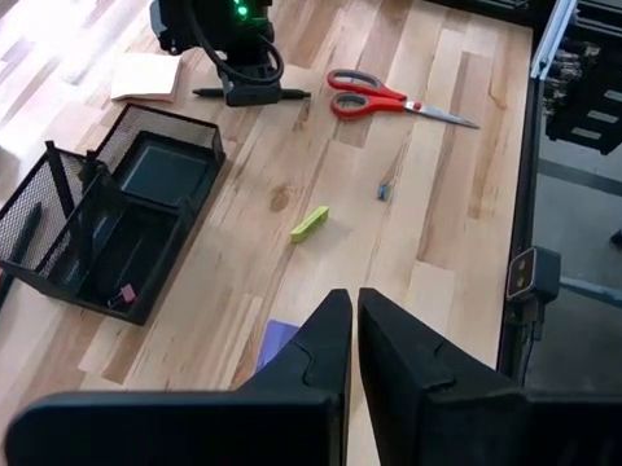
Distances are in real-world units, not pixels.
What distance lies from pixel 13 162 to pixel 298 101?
1.078ft

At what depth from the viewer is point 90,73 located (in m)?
0.53

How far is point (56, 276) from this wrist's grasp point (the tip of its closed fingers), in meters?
0.31

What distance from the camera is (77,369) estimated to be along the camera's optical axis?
0.37 m

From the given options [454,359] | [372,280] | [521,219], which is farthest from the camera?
[521,219]

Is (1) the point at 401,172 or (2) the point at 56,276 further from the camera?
(1) the point at 401,172

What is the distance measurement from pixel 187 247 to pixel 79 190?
111 millimetres

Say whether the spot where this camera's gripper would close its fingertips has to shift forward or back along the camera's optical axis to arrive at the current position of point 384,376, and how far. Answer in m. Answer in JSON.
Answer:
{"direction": "back", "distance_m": 0.030}

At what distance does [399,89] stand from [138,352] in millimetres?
430

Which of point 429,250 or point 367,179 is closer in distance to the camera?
point 429,250

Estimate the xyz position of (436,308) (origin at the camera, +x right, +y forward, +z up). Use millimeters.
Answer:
(123, 407, -74)

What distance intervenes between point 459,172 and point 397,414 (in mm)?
453

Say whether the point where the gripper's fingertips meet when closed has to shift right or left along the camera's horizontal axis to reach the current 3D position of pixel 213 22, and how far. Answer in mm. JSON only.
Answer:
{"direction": "left", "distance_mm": 93}

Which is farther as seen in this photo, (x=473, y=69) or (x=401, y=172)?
(x=473, y=69)

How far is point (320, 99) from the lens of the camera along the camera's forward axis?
1.733 feet

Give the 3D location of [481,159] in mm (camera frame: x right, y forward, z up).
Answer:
(203, 494, 87)

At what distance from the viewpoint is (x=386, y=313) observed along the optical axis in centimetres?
8.8

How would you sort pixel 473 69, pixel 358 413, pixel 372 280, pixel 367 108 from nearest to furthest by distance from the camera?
pixel 358 413, pixel 372 280, pixel 367 108, pixel 473 69

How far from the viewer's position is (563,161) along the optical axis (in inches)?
62.89

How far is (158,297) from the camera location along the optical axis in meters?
0.40

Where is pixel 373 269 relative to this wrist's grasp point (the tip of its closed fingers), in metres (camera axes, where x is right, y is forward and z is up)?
(0.051, 0.314, -0.017)

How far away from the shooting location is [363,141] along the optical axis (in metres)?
0.50

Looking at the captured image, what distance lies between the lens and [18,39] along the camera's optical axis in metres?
0.55

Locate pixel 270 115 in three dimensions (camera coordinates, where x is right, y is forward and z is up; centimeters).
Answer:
(-4.9, 51.2, 14.2)

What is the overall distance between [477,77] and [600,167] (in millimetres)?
1377

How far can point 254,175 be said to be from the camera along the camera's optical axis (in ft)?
1.54

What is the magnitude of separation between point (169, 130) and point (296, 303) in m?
0.24
